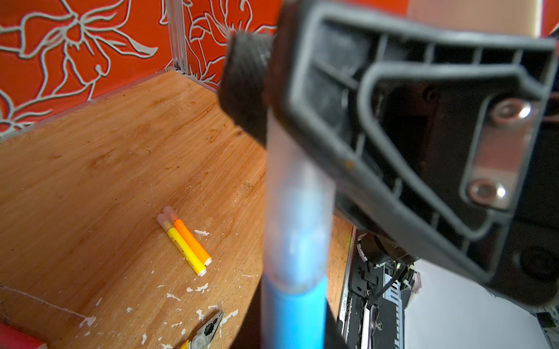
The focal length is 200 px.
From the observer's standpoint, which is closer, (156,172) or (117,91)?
(156,172)

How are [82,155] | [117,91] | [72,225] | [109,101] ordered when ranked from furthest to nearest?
1. [117,91]
2. [109,101]
3. [82,155]
4. [72,225]

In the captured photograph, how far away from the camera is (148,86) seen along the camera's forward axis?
0.580 m

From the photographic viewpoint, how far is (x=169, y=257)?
33.9 centimetres

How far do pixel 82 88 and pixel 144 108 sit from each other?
0.444 ft

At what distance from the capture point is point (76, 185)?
1.202ft

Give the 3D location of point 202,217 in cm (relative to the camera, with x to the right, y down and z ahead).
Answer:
(-16.5, 9.5, 39.6)

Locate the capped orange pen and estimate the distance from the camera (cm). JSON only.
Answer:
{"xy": [192, 241], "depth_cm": 35.2}

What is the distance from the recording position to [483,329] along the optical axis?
1.395 feet

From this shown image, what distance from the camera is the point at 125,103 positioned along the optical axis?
517 mm

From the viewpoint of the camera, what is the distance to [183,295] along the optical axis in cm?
31.5

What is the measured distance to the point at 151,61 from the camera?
622mm

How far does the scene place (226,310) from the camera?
7.2cm

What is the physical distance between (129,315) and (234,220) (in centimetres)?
20.0

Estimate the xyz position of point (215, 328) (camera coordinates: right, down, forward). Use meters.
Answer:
(-0.022, 0.048, 0.063)

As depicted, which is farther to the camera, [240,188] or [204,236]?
[240,188]

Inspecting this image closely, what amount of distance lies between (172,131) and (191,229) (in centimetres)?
26.3

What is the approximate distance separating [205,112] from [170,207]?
0.995ft
